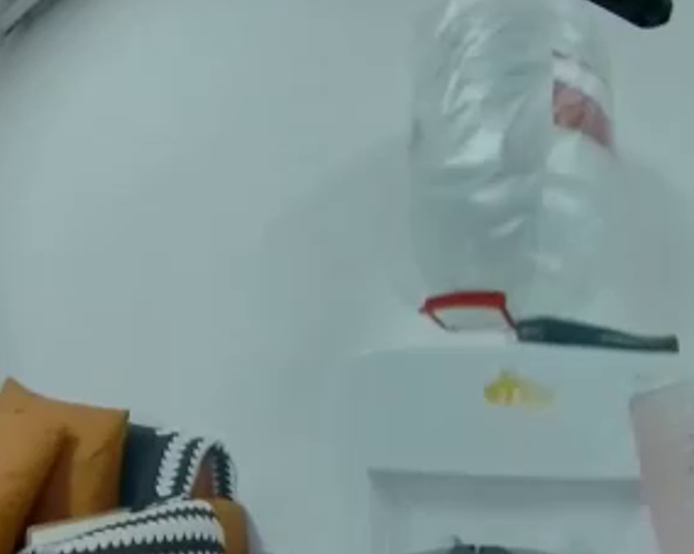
So which is further, the spot at 367,503 or the spot at 504,423?
spot at 367,503
How distant is the spot at 284,460 from the spot at 499,277? In cm, please. Digits only.
54.6
The spot at 504,423 from the spot at 360,237, distance? In cm, please. Digits only.
49.6
